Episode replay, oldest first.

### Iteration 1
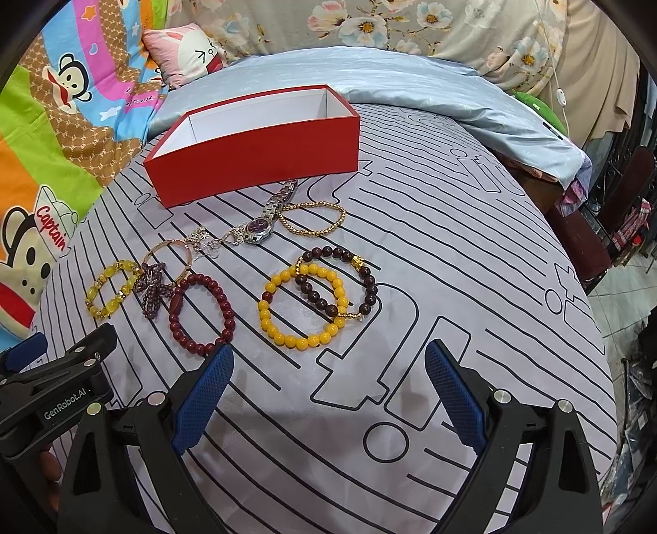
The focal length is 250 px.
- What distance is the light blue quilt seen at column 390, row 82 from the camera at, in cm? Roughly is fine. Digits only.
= 46
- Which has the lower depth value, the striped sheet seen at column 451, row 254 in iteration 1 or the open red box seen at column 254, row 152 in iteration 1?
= striped sheet
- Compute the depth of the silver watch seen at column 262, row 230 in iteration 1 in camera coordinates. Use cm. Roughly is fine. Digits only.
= 21

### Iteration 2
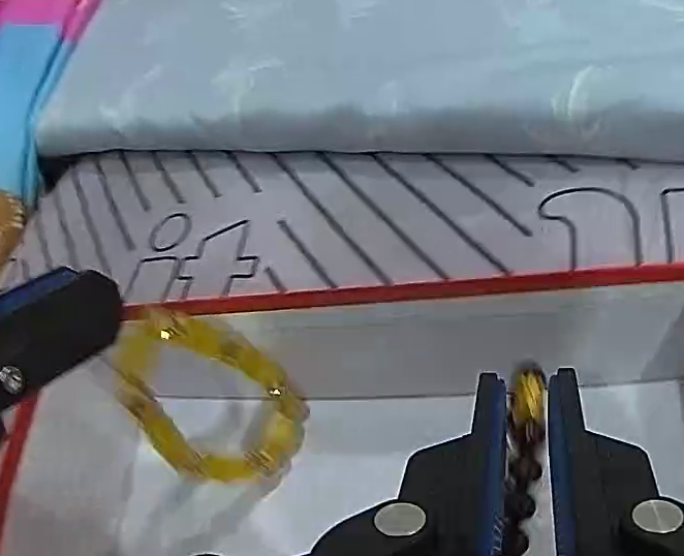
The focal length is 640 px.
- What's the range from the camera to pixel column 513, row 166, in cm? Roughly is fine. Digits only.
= 27
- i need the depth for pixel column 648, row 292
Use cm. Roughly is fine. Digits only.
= 16
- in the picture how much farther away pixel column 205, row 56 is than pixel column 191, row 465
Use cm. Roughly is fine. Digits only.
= 13
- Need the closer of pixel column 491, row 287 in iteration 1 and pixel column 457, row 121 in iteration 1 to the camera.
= pixel column 491, row 287 in iteration 1
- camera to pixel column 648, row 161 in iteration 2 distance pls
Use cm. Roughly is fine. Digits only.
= 25

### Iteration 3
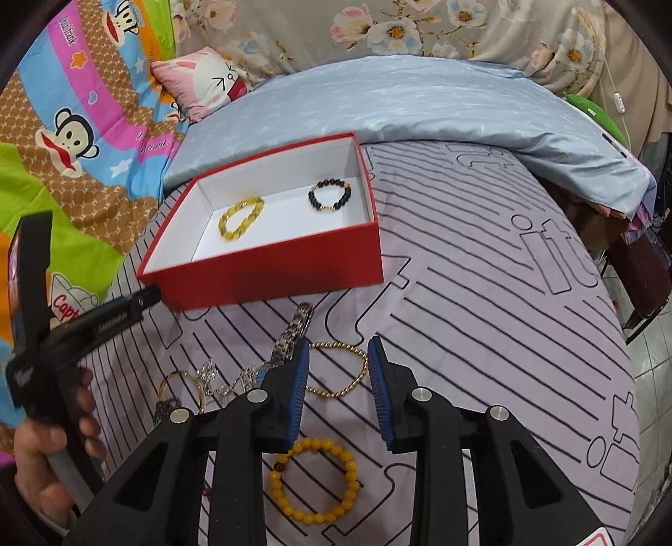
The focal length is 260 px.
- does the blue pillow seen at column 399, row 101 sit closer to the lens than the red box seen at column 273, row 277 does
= No

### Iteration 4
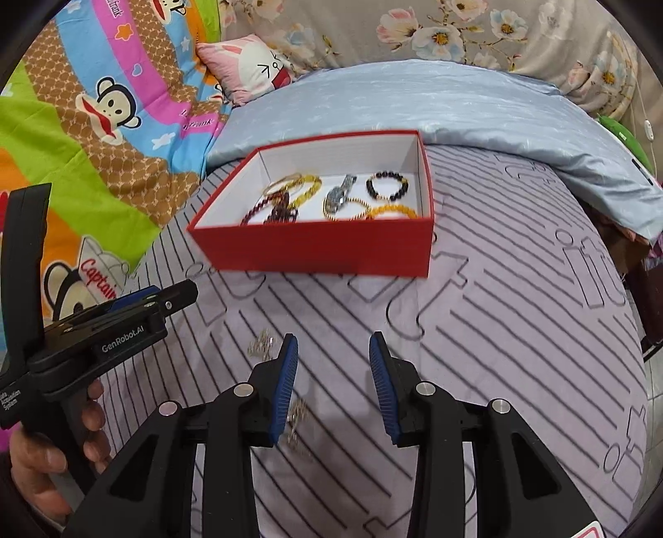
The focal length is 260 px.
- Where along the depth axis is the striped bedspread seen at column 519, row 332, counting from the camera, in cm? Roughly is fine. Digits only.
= 16
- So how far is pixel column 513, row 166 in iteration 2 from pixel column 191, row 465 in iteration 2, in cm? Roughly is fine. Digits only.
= 19

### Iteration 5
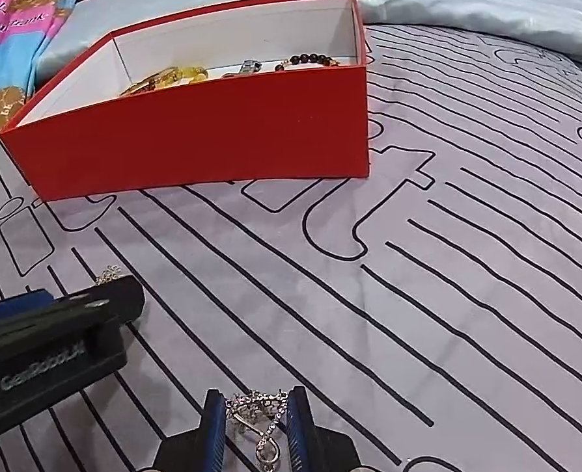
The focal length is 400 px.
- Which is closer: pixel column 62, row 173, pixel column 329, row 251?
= pixel column 329, row 251
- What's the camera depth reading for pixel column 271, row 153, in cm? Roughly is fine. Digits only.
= 21
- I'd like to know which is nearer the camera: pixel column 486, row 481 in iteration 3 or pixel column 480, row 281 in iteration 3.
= pixel column 486, row 481 in iteration 3

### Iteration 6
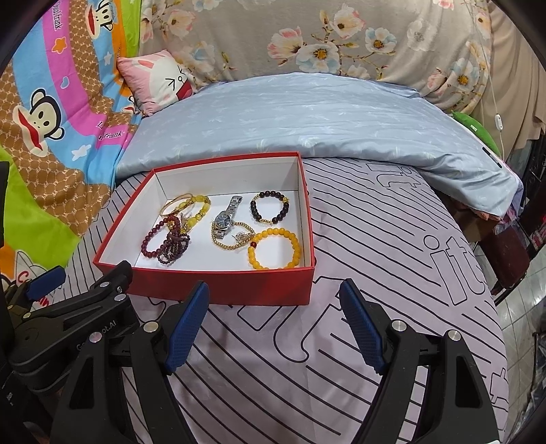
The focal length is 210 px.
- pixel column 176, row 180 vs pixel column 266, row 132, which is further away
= pixel column 266, row 132
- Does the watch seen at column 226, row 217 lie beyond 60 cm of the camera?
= No
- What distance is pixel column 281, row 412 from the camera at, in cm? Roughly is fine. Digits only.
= 13
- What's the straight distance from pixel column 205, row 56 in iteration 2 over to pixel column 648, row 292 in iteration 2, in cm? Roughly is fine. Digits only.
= 30
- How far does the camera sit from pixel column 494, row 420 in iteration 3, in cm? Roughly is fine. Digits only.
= 6
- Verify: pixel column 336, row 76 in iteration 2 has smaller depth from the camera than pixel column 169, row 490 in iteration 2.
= No
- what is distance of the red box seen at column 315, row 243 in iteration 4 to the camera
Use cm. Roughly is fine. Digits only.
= 20
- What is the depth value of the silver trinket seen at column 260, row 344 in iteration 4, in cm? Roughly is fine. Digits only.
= 21
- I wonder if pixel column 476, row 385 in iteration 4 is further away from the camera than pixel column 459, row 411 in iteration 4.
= Yes
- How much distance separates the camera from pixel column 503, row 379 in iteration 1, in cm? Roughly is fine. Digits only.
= 13
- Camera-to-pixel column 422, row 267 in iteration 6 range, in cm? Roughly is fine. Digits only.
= 20
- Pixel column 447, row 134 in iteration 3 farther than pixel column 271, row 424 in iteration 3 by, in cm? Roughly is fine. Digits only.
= 27
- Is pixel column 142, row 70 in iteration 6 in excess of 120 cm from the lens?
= No
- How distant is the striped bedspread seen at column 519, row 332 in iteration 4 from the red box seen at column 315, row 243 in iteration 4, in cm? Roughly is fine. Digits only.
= 18
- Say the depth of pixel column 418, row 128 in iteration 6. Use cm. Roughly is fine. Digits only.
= 45
